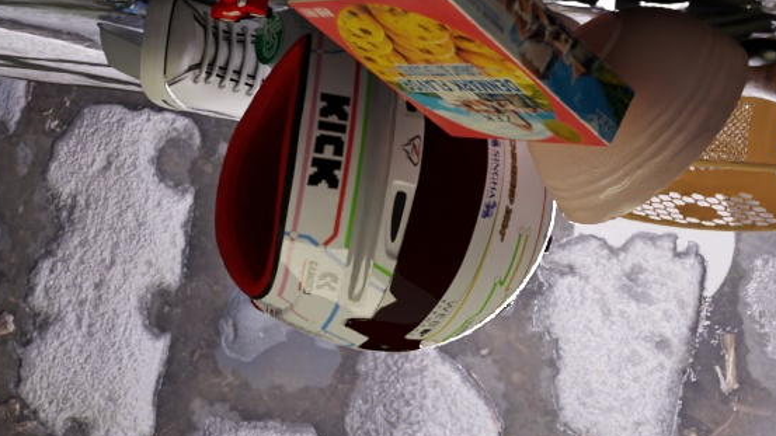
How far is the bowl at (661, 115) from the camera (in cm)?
78.7
